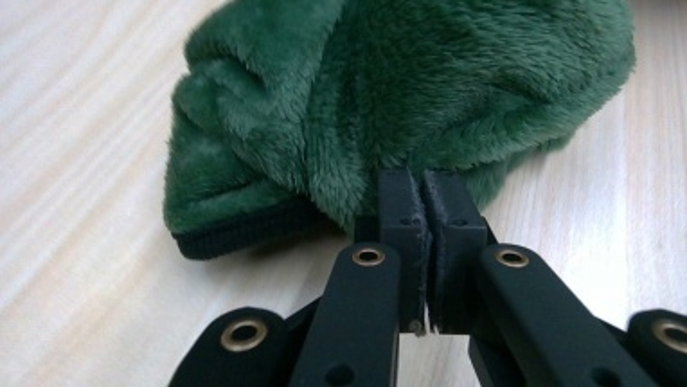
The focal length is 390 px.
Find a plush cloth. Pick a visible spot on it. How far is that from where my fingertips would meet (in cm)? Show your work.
Where the fingertips would meet: pixel (414, 197), depth ≈ 11.4 cm
Plush cloth: pixel (421, 62), depth ≈ 11.0 cm
Forward = object depth - fingertip depth = 11.0 - 11.4 = -0.4 cm
Right of the fingertips ≈ 0.2 cm
Down from the fingertips ≈ -3.8 cm
Distance = sqrt(forward^2 + right^2 + down^2) = sqrt((-0.4)^2 + 0.2^2 + (-3.8)^2) = 3.8 cm
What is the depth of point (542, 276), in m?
0.067
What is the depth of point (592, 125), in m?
0.164
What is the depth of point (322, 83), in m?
0.119
